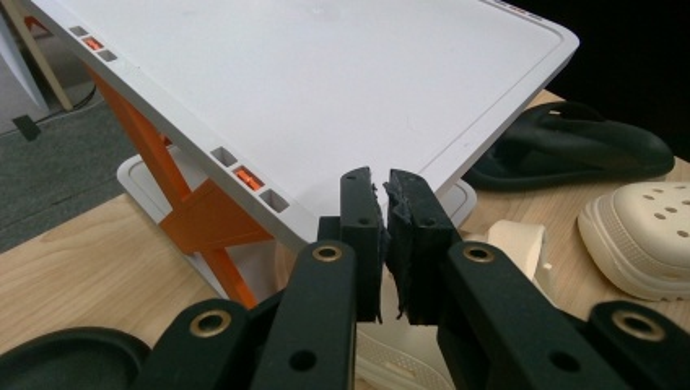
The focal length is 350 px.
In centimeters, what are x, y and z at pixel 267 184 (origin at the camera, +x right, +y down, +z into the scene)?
(-2.6, -0.4, 11.9)

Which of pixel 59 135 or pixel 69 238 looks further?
pixel 59 135

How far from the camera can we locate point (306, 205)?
0.387ft

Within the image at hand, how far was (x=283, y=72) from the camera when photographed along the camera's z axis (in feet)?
0.548

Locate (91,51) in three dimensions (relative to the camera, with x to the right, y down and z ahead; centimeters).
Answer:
(-11.3, -6.4, 15.6)

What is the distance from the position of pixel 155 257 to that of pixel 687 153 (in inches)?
28.26

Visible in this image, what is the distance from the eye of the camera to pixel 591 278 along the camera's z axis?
1.044 ft

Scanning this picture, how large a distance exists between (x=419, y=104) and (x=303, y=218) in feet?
0.281

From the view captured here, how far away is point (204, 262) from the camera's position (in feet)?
0.882

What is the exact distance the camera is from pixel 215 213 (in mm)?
161

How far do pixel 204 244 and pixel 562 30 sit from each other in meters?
0.268

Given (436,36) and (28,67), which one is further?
(28,67)

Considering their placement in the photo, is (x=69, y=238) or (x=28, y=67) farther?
(x=28, y=67)

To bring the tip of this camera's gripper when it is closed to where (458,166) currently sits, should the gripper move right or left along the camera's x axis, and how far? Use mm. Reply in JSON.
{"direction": "right", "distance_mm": 34}

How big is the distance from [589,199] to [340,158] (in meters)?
0.368

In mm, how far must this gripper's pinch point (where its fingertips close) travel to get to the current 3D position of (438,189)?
28

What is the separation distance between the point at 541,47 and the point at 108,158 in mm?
1311

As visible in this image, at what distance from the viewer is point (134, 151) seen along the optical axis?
1.197m

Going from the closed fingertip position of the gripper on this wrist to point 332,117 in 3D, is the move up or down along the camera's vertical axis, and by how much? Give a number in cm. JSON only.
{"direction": "up", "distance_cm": 3.5}

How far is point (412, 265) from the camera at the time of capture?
8.1 centimetres

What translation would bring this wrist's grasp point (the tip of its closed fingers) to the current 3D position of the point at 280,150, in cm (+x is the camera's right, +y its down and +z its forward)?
(-3.4, -1.9, 2.2)

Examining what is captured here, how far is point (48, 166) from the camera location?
1114 mm

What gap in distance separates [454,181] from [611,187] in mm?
371

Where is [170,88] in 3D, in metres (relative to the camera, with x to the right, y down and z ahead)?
(-0.075, -0.045, 0.150)

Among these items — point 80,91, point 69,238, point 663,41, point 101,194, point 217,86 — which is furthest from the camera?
point 80,91

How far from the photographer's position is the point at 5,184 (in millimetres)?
1053

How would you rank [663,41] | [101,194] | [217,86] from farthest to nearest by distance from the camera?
[101,194]
[663,41]
[217,86]
